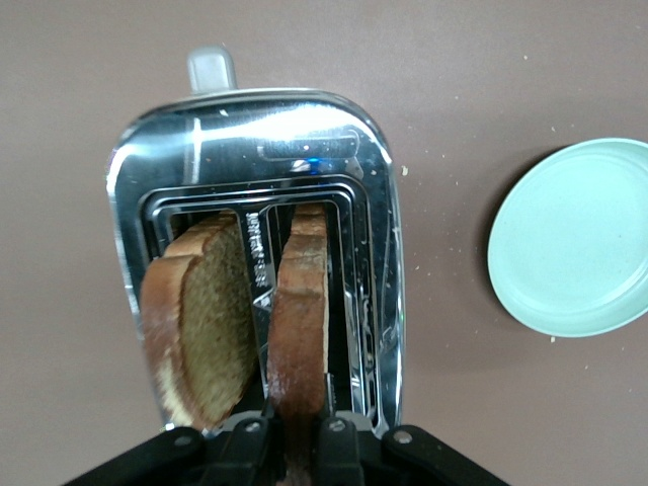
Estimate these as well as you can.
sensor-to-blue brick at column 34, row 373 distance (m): no blue brick in view
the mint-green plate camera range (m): 0.390
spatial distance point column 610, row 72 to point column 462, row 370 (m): 0.327
